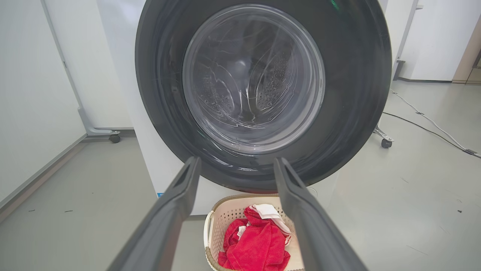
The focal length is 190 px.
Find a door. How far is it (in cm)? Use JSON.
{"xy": [356, 75], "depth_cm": 30.1}
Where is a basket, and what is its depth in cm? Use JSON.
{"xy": [225, 215], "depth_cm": 53.2}
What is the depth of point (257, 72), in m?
0.432
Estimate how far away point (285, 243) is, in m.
0.505
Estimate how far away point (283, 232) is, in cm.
53.0
